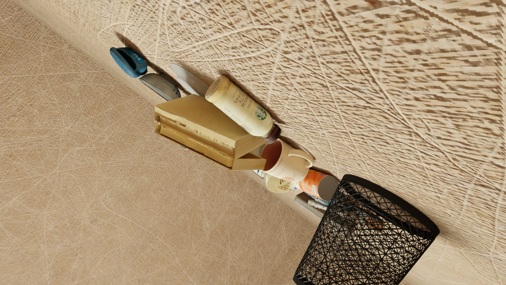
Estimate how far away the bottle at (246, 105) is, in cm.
70.0
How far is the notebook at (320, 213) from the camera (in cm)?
120.7
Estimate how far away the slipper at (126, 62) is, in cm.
106.0
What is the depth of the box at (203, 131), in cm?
82.4
